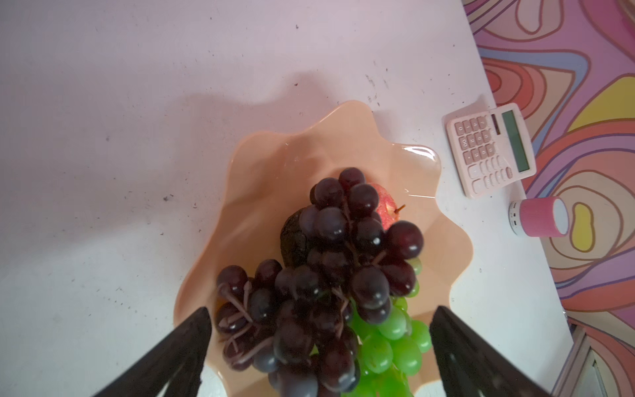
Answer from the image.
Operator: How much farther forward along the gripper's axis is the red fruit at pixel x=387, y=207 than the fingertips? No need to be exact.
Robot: Approx. 11 centimeters
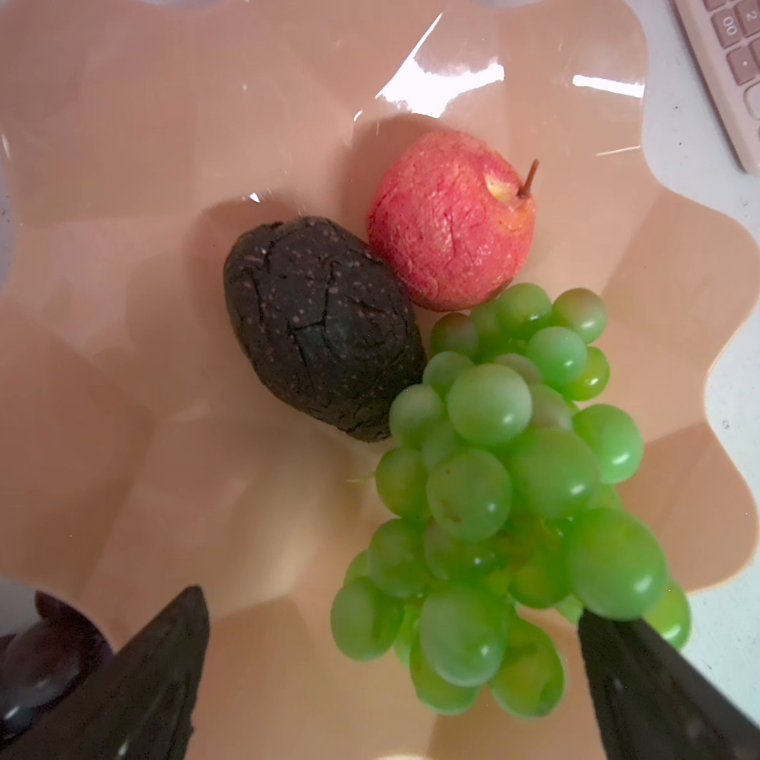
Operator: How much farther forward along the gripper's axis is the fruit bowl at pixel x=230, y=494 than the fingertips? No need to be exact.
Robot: Approx. 5 centimeters
